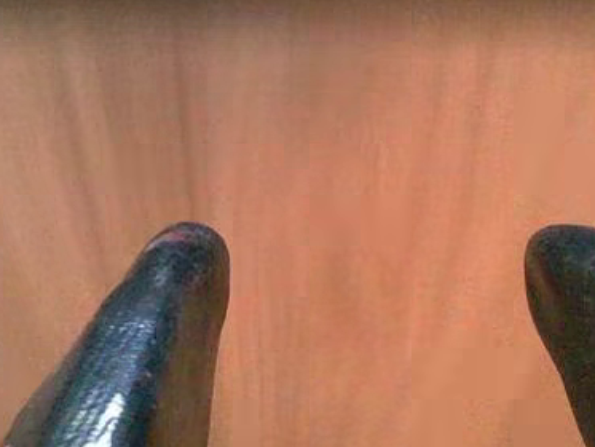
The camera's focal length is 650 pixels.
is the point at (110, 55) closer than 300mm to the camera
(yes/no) yes
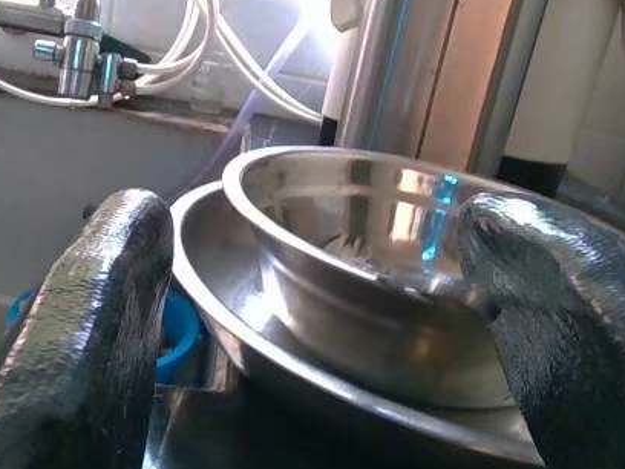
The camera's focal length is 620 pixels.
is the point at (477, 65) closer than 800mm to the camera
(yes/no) yes
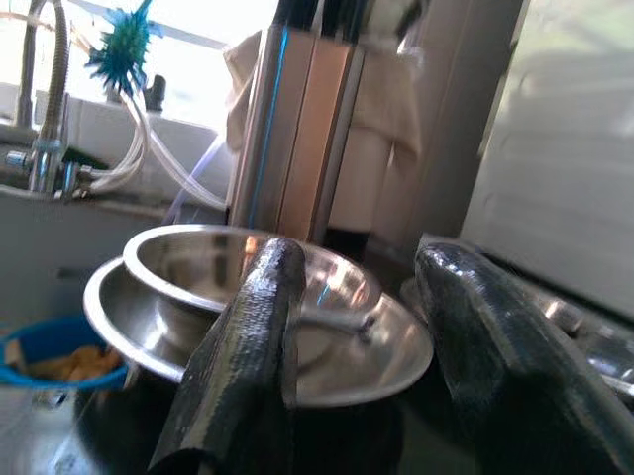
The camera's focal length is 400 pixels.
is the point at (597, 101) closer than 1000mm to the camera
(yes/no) yes
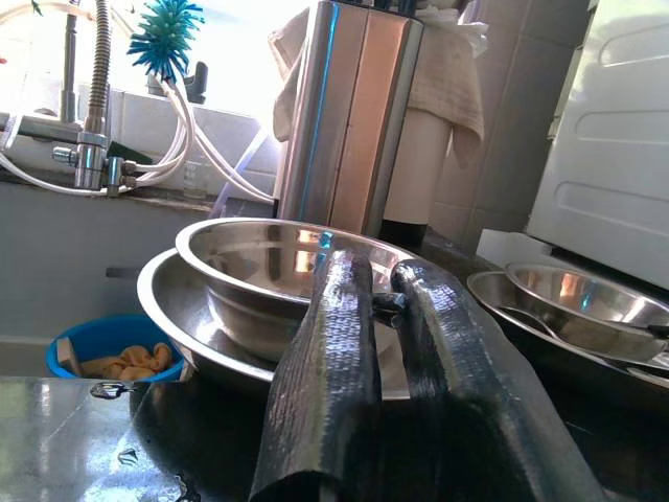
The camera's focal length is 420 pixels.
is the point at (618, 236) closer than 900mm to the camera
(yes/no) yes
